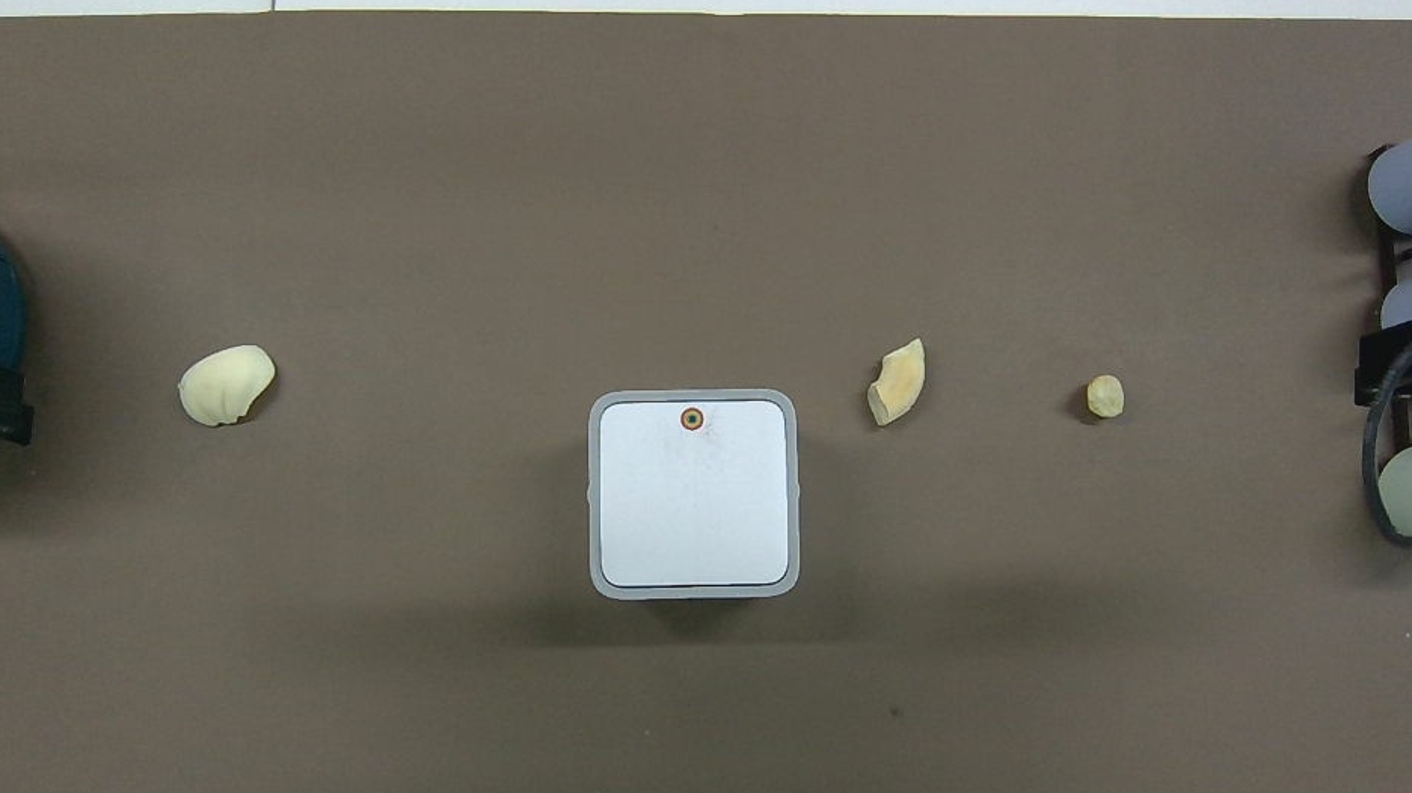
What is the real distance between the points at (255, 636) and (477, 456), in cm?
23.0
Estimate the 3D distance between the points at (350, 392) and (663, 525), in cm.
31.7
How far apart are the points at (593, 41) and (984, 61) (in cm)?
33.7
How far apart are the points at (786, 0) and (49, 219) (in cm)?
66.2
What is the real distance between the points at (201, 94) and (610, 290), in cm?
39.1
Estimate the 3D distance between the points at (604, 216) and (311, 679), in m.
0.45
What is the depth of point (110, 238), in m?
0.88
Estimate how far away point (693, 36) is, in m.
0.89
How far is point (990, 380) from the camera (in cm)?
86.6
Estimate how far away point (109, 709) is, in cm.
83.3
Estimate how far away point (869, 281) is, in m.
0.88
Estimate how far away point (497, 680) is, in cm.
84.1
